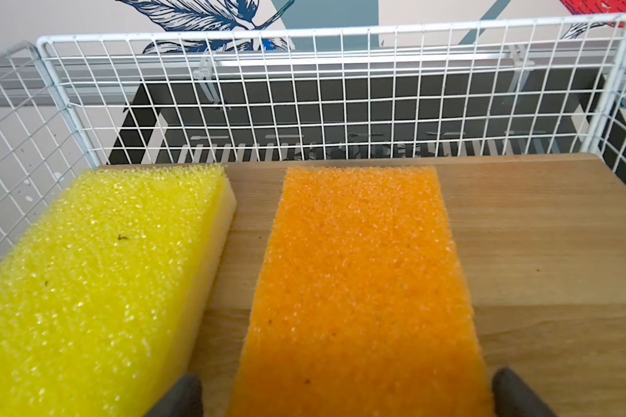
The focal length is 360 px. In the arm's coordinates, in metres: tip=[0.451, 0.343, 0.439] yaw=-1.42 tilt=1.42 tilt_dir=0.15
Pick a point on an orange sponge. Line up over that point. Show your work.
Orange sponge: at (363, 300)
Where the gripper would land: (342, 388)
Offset right in the picture ≈ 0.007 m
Offset up in the picture ≈ 0.025 m
Picture right, in the arm's axes = (cos(yaw), sin(yaw)) = (cos(-1.42), sin(-1.42)) = (0.150, -0.989)
Picture up, in the arm's axes = (-sin(yaw), cos(yaw)) = (0.989, 0.150)
Move = offset right × picture right + offset up × picture up = 0.007 × (0.150, -0.989) + 0.025 × (0.989, 0.150) = (0.026, -0.003) m
Goal = tip + move = (0.451, 0.343) + (0.026, -0.003) = (0.477, 0.340) m
Length of the move = √(0.026² + (-0.003)²) = 0.026 m
Already lined up (within 0.02 m)? 0.026 ≥ 0.02, so no
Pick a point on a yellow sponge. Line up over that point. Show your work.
Yellow sponge: at (54, 321)
Where the gripper would land: (342, 388)
Offset right in the picture ≈ -0.086 m
Offset up in the picture ≈ 0.019 m
Picture right, in the arm's axes = (cos(yaw), sin(yaw)) = (cos(-1.42), sin(-1.42)) = (0.150, -0.989)
Picture up, in the arm's axes = (-sin(yaw), cos(yaw)) = (0.989, 0.150)
Move = offset right × picture right + offset up × picture up = -0.086 × (0.150, -0.989) + 0.019 × (0.989, 0.150) = (0.006, 0.088) m
Goal = tip + move = (0.451, 0.343) + (0.006, 0.088) = (0.457, 0.431) m
Length of the move = √(0.006² + 0.088²) = 0.088 m
Already lined up (within 0.02 m)? 0.088 ≥ 0.02, so no
